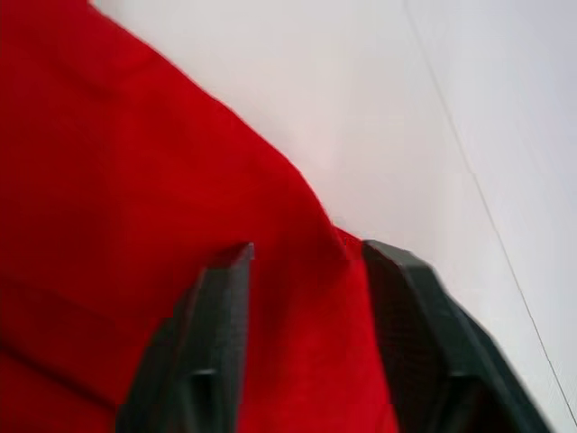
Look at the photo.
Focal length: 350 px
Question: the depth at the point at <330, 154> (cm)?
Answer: 13.7 cm.

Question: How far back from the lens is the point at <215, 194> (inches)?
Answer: 3.9 in.

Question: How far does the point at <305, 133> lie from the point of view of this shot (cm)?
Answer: 13.2 cm.

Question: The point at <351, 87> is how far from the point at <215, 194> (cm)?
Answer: 8.5 cm.

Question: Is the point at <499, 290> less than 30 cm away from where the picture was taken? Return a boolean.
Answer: True

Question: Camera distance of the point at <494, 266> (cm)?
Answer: 17.8 cm.

